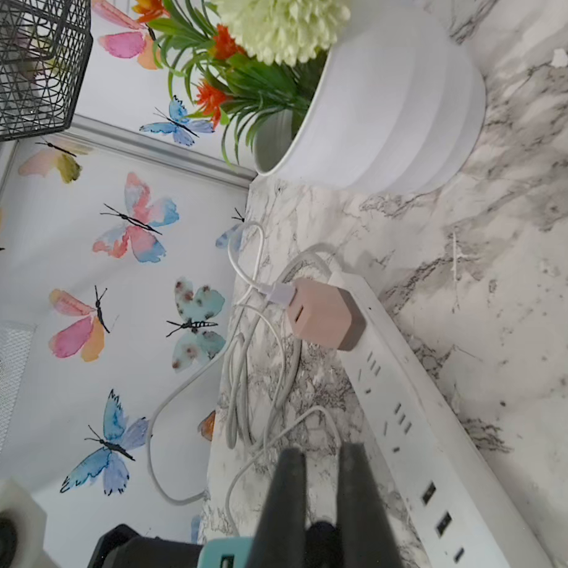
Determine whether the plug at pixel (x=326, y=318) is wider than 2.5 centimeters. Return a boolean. true
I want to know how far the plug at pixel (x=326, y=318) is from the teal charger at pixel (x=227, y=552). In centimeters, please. 13.7 centimeters
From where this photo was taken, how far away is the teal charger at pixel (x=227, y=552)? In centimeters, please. 15.4 centimeters
